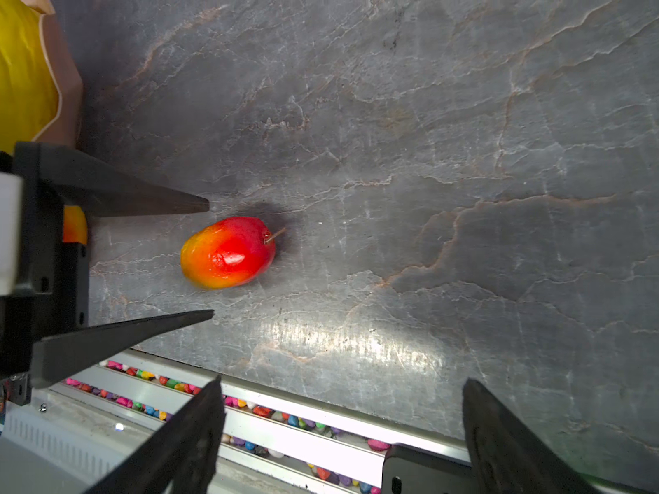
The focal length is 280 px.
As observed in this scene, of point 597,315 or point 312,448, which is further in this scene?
point 312,448

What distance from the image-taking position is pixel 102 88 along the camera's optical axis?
30.4cm

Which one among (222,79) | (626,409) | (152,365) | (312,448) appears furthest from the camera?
(152,365)

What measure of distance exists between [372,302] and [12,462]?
0.473 metres

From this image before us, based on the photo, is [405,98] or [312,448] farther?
[312,448]

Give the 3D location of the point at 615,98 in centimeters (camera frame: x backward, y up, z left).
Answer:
(-14.2, 7.6, -15.7)

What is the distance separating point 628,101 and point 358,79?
6.19 inches

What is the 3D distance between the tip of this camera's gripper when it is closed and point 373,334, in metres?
0.100

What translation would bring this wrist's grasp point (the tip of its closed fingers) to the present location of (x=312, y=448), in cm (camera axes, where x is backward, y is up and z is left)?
(-11.8, -9.4, 1.5)

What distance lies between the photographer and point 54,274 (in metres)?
0.149

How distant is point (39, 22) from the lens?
0.223 metres

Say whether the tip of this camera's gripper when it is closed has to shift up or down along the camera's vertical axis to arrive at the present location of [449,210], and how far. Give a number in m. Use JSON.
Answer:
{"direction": "up", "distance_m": 0.069}

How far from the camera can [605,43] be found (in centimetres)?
14.3

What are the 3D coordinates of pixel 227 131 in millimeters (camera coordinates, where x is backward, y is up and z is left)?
(-241, 94, 87)

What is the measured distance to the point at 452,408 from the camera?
0.566 feet

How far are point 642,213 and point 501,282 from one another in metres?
0.076

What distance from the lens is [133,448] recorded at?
27.8 centimetres

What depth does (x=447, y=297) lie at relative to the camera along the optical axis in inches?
6.83

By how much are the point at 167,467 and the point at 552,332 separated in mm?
185

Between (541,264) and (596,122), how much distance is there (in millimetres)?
80

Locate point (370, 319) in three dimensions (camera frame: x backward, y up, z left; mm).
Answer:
(-192, -46, -29)

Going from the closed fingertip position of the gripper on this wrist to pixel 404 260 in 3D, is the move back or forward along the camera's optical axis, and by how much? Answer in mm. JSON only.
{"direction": "forward", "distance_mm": 88}

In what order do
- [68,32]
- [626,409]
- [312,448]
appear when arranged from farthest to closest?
[68,32]
[312,448]
[626,409]

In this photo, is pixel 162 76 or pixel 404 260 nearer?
pixel 404 260

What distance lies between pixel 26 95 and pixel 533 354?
1.338 feet

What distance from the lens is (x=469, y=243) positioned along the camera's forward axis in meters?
0.169

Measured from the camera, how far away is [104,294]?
0.981 feet
